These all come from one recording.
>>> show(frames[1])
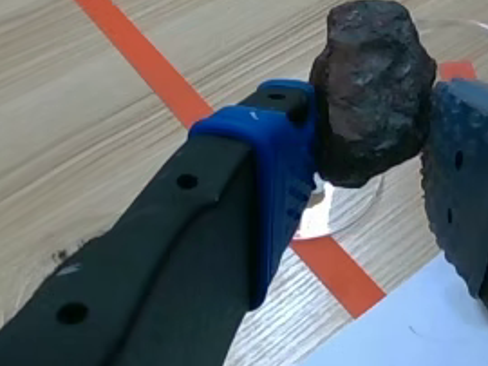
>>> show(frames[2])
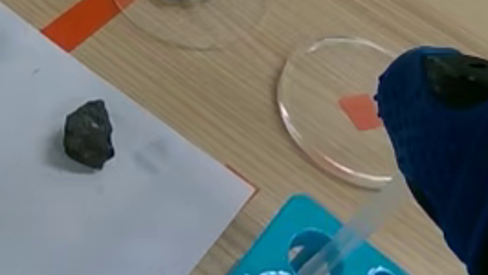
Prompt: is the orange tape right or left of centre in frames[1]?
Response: right

